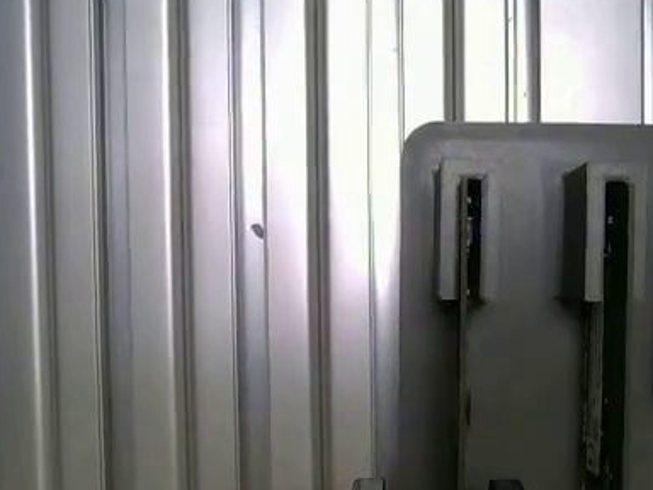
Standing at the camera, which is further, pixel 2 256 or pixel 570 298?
pixel 2 256

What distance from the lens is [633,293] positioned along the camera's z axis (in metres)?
0.157

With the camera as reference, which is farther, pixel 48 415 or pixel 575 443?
pixel 48 415

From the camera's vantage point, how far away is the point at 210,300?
202 mm

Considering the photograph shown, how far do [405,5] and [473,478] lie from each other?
0.454 ft

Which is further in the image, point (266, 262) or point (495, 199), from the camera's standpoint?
point (266, 262)

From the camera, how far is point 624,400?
155 mm

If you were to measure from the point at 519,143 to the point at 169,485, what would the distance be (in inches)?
5.63

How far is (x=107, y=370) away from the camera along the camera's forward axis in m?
0.203

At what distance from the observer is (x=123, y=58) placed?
209 millimetres

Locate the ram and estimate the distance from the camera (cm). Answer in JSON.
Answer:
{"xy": [604, 373], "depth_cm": 16.6}

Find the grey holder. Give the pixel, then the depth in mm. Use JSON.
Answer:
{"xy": [524, 388], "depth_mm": 182}

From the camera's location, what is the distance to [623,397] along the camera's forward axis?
156 mm

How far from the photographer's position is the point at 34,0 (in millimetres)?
211

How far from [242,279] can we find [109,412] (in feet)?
0.184

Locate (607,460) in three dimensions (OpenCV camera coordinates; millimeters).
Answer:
(73, 56, 163)

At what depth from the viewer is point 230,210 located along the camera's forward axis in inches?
7.99

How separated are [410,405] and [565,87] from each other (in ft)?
0.338

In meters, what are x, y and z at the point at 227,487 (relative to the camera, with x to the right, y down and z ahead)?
(-0.030, 0.072, 0.197)
